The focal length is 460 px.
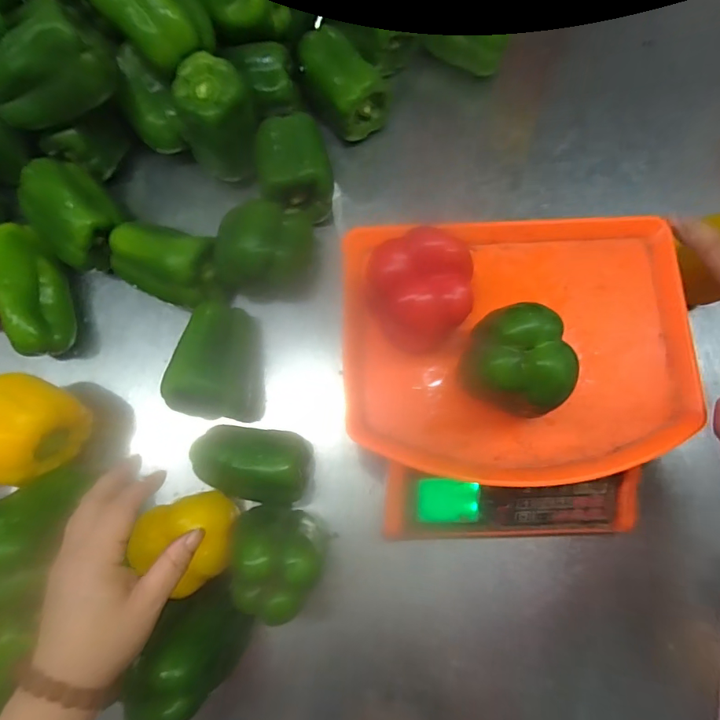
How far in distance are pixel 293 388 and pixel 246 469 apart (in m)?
0.162

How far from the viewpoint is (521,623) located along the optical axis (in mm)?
453

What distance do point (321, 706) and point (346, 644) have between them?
0.060 m

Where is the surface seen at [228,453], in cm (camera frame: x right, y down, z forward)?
(-11.9, 8.5, 41.2)

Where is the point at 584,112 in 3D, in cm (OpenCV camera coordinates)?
(27.8, -30.7, 56.3)

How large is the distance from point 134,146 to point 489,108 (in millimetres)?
435

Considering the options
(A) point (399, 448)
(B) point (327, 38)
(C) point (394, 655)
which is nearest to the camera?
(A) point (399, 448)

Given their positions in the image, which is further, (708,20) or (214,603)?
(708,20)

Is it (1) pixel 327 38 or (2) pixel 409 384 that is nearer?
(2) pixel 409 384

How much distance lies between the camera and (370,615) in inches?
17.61

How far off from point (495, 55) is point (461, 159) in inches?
4.58

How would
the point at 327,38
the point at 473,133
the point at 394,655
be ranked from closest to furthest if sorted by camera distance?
1. the point at 394,655
2. the point at 327,38
3. the point at 473,133

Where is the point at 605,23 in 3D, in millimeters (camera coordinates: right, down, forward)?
(308, -422, 571)

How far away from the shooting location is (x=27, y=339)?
18.11 inches

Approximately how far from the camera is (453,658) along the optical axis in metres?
0.450

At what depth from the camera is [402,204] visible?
532 mm

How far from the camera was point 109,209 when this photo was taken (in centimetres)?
48.2

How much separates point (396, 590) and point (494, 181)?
1.546 ft

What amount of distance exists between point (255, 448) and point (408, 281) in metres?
0.220

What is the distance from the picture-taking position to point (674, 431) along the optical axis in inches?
14.14

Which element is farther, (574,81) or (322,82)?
(574,81)

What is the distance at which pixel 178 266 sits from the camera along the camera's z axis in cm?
45.1

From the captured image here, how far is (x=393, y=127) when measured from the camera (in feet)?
1.824
